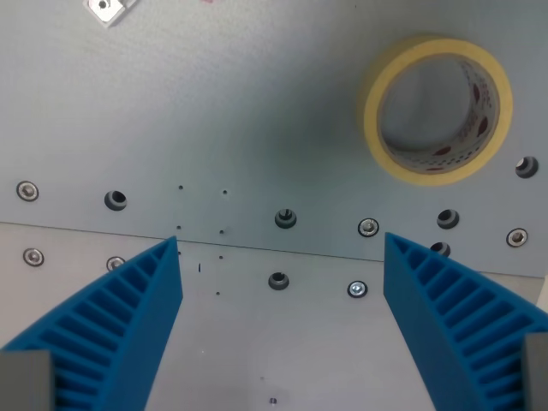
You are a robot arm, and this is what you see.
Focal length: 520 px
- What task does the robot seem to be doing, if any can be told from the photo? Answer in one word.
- Unclear
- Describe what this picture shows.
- Two blue ribbed gripper fingers are held open above a grey metal surface with bolts and holes, with a roll of yellow tape at the upper right and part of a small white piece at the upper left.
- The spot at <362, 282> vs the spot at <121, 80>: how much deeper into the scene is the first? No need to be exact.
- Just about 7 centimetres.
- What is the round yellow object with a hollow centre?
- A roll of tape
